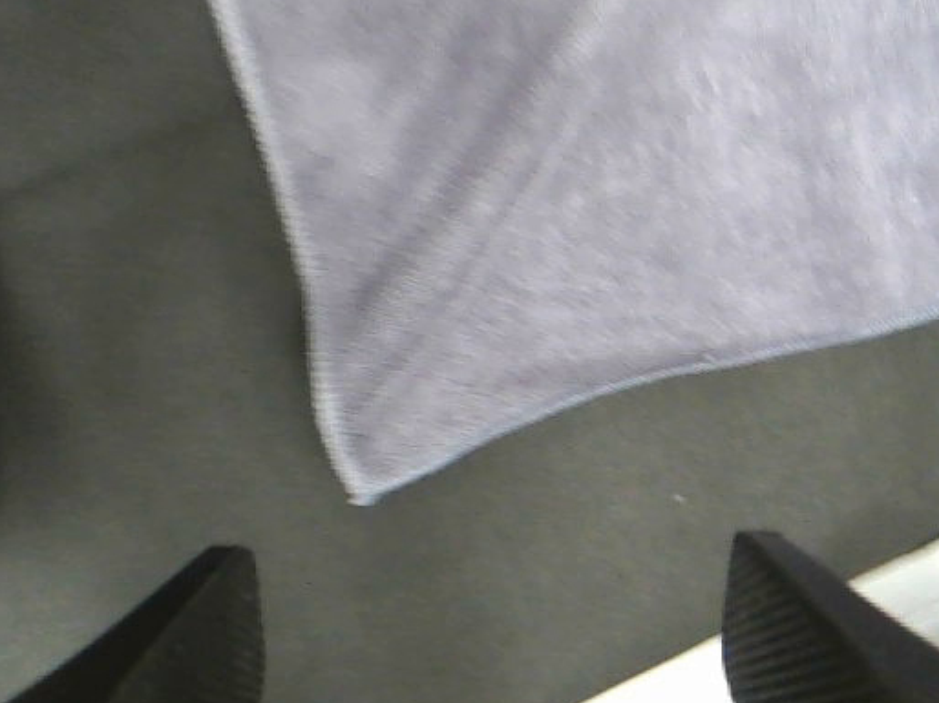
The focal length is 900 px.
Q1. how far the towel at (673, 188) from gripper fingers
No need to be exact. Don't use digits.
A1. Twenty-three centimetres.

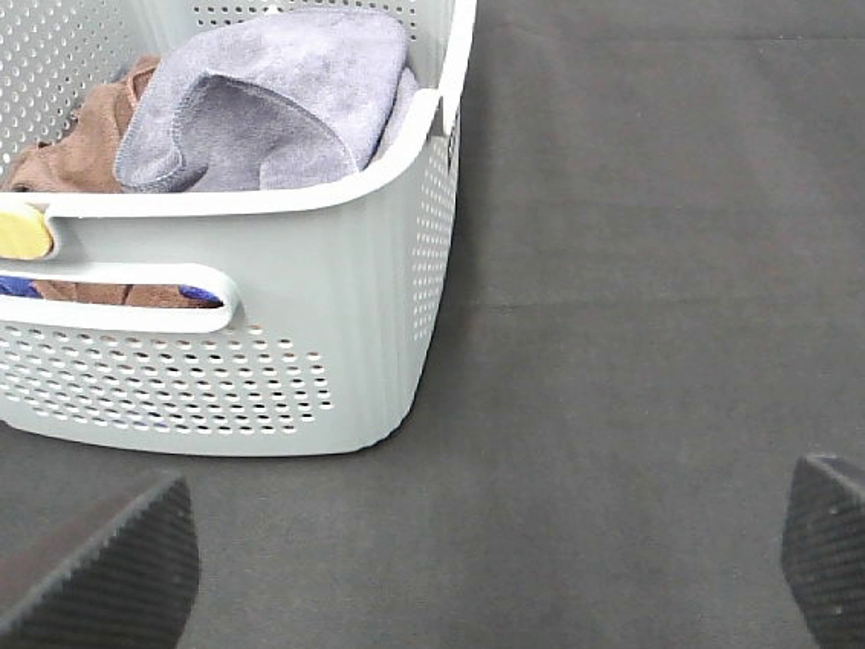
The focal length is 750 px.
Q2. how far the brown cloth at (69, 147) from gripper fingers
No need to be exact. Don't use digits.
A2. Forty-four centimetres.

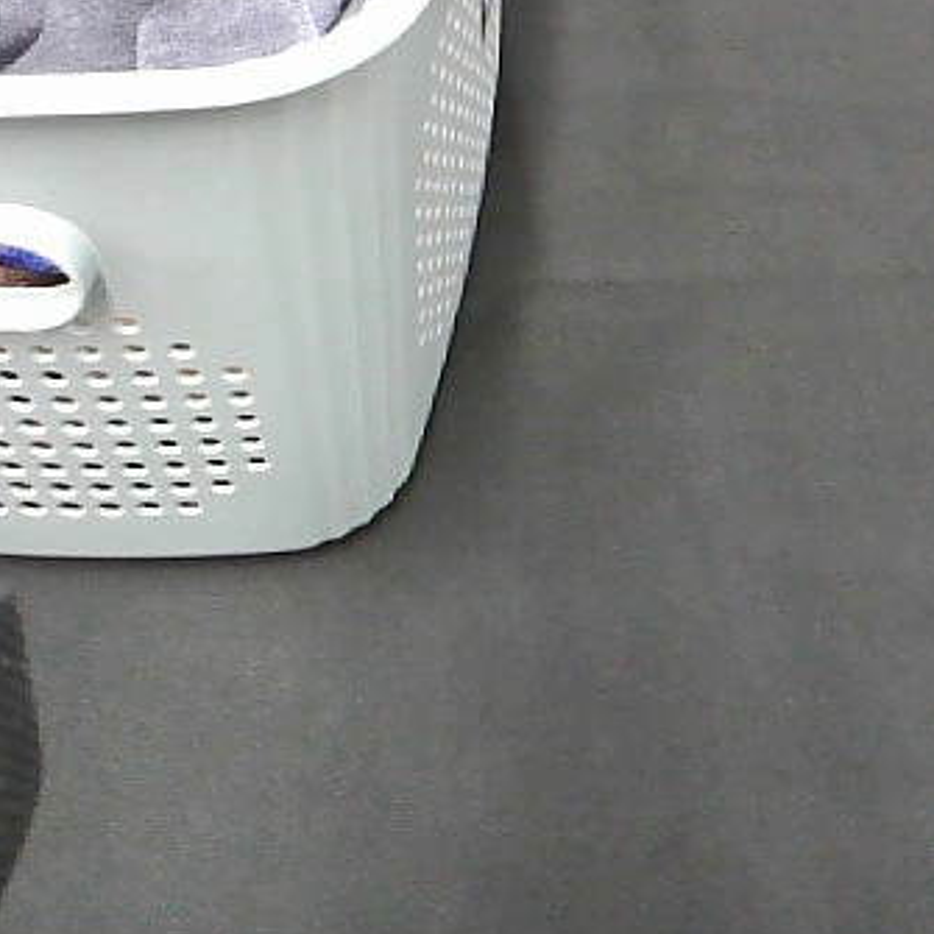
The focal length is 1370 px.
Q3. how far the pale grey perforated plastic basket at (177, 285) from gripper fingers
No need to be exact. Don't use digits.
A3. Nineteen centimetres.

